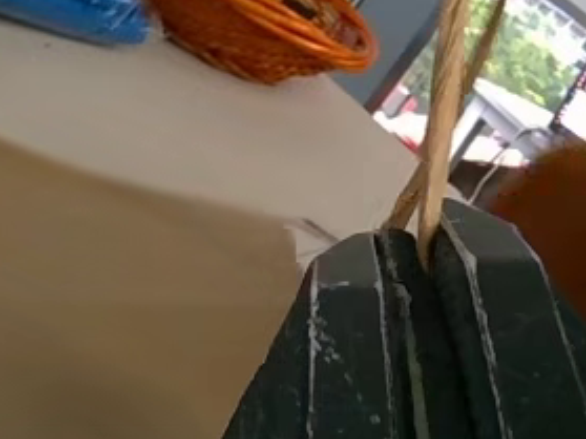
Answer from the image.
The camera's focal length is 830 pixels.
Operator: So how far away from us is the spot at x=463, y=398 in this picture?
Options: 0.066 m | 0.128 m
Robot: 0.066 m
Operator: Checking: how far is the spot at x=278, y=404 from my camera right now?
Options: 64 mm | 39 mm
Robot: 64 mm
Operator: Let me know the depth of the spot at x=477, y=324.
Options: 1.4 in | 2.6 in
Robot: 2.6 in
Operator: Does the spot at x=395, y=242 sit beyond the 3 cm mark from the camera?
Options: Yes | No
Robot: Yes
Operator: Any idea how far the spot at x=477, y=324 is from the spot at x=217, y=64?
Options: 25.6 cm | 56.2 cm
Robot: 56.2 cm
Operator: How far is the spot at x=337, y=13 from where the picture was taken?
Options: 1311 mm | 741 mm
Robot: 741 mm
